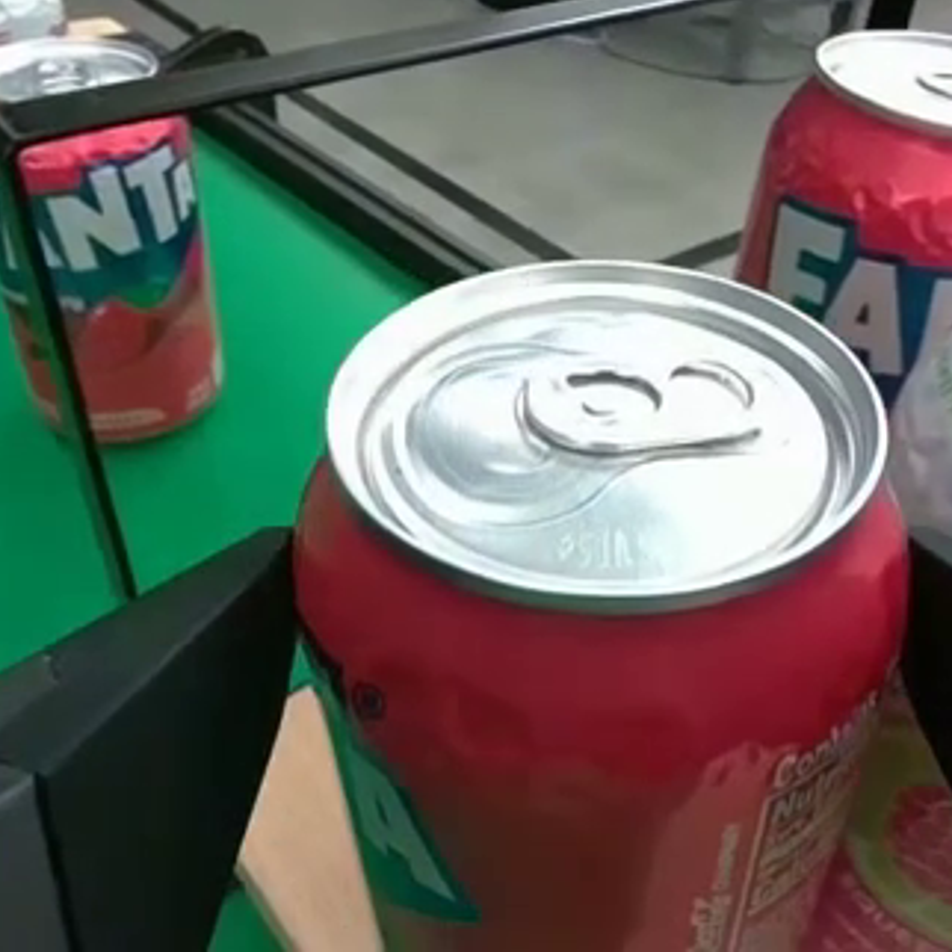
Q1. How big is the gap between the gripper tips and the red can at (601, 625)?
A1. 3.1 centimeters

